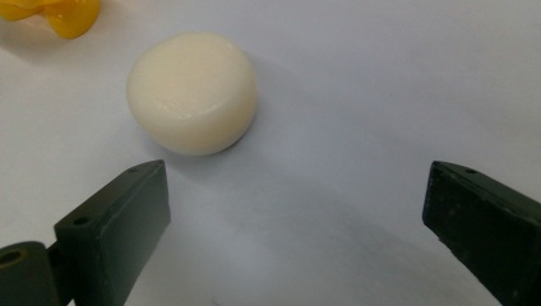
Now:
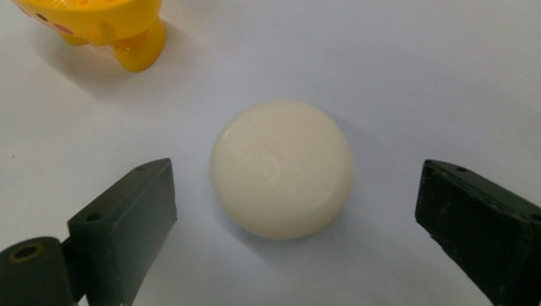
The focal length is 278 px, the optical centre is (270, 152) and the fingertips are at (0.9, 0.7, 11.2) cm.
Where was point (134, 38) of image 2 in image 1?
[65, 4]
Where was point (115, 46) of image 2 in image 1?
[47, 15]
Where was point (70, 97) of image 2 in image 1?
[7, 65]
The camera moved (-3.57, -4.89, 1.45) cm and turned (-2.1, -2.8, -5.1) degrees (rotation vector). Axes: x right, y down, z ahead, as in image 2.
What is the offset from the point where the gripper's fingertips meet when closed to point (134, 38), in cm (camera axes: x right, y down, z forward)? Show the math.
Match in image 1: (65, 4)
Lens distortion: small
Corrected for the turn = (65, 4) rotated by (2.1, 2.8, 5.1) degrees = (95, -21)
Parallax in y = -21 - 38 = -59 px
Pixels from centre = -21 - 152 = -173 px
Depth = (focal length * move down - pixels from centre * move ahead) / parallax = (278 * (-4.89) - (-173) * 1.45) / (-59) = (-1359.42 - (-250.85)) / (-59) = -1108.57 / (-59) = 18.8 cm
Right of the camera = (x - centre x) * depth / focal length = (134 - 270) * 18.8 / 278 = -9.2 cm
Down from the camera = (y - centre y) * depth / focal length = (38 - 152) * 18.8 / 278 = -7.7 cm
From the fingertips = (right, down, depth) - fingertips = (-9.2, -7.7, 18.8) - (0.9, 0.7, 11.2) = (-10.1, -8.4, 7.6) cm
Between the fingers? no
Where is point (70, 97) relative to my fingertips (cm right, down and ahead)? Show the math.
Match in image 1: (7, 65)
Lens distortion: small
Corrected for the turn = (7, 65) rotated by (2.1, 2.8, 5.1) degrees = (37, 36)
Parallax in y = 36 - 97 = -61 px
Pixels from centre = 36 - 152 = -116 px
Depth = (focal length * move down - pixels from centre * move ahead) / parallax = (278 * (-4.89) - (-116) * 1.45) / (-61) = (-1359.42 - (-168.2)) / (-61) = -1191.22 / (-61) = 19.5 cm
Right of the camera = (x - centre x) * depth / focal length = (70 - 270) * 19.5 / 278 = -14.0 cm
Down from the camera = (y - centre y) * depth / focal length = (97 - 152) * 19.5 / 278 = -3.9 cm
From the fingertips = (right, down, depth) - fingertips = (-14.0, -3.9, 19.5) - (0.9, 0.7, 11.2) = (-14.9, -4.6, 8.3) cm
Between the fingers? no
